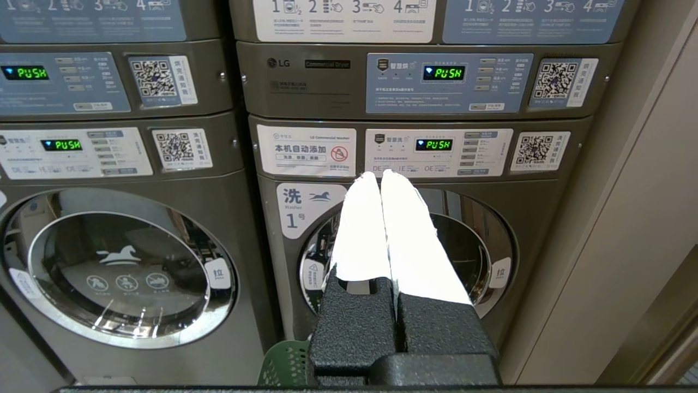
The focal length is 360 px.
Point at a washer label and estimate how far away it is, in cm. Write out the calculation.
Position in the image: (422, 153)
Edges: (365, 153), (507, 153)
Size in pixels = 507 - 365 = 142 px
Real size ~ 27.8 cm
Distance = focal length * real size / size in pixels = 360 * 27.8 / 142 = 70.5 cm
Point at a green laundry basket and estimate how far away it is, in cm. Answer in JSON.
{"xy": [282, 373], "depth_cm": 107.2}
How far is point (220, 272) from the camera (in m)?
0.893
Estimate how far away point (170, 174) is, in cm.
72.9
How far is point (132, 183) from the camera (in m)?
0.728
